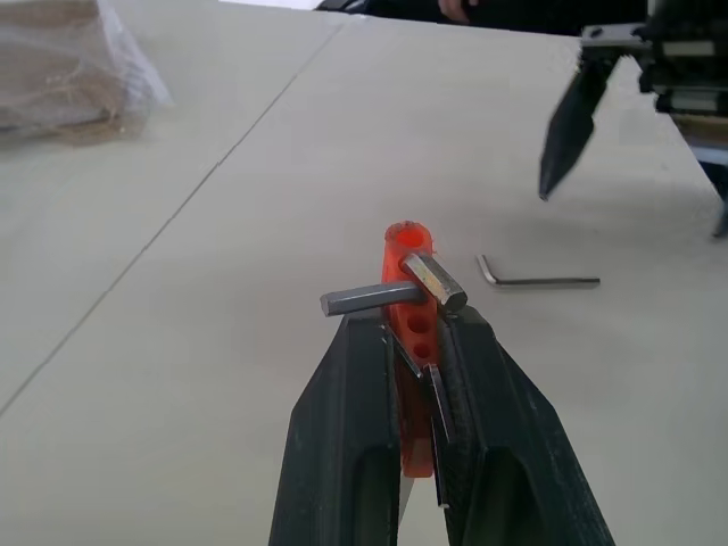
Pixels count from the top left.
- What is the distance between the camera and the hex key at (x=535, y=282)? Roughly is fine.
- It's 258 mm away.
- Compare the depth of pixel (x=90, y=129) and the holder at (x=411, y=341); which is closer to the camera?
- Looks like the holder at (x=411, y=341).
- Depth of pixel (x=542, y=163) from the viewer? Roughly is fine.
- It's 223 mm away.
- Give the 3D distance separating the hex key at (x=535, y=282) and pixel (x=484, y=514). Roughly is fine.
- The distance is about 213 mm.
- distance from camera to pixel (x=61, y=321)? Roughly is fine.
- It's about 238 mm away.
